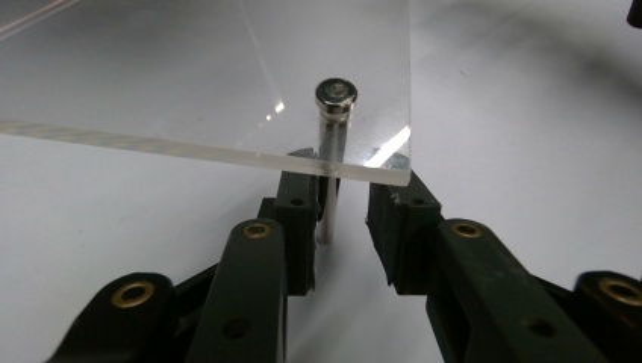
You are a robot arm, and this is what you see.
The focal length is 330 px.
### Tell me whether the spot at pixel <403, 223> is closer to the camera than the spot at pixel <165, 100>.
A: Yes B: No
A

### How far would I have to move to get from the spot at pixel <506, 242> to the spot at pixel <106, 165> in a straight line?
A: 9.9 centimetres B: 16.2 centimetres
B

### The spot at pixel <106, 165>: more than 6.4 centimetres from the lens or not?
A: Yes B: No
A

